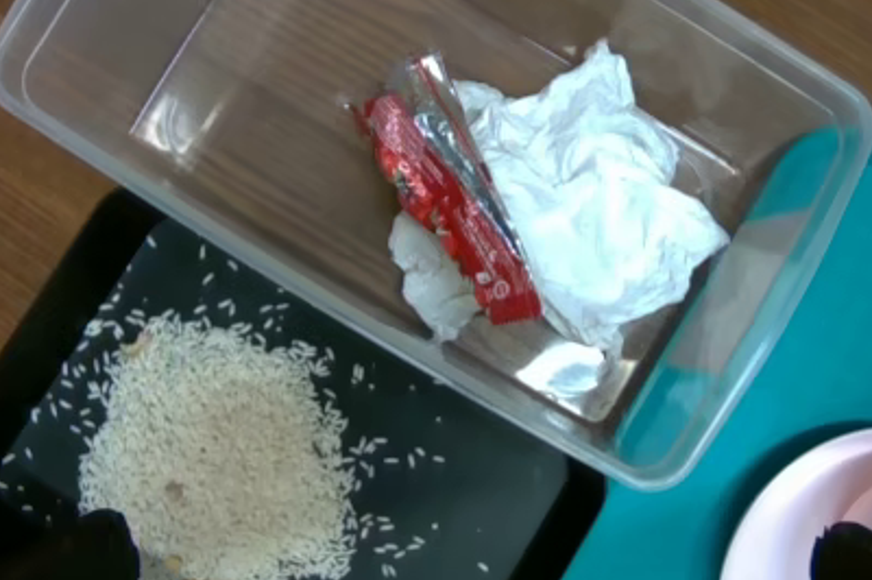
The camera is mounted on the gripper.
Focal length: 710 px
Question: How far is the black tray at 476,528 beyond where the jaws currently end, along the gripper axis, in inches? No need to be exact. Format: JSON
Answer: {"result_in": 8}

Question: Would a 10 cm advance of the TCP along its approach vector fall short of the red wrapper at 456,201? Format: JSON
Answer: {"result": true}

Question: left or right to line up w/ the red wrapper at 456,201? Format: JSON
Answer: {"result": "left"}

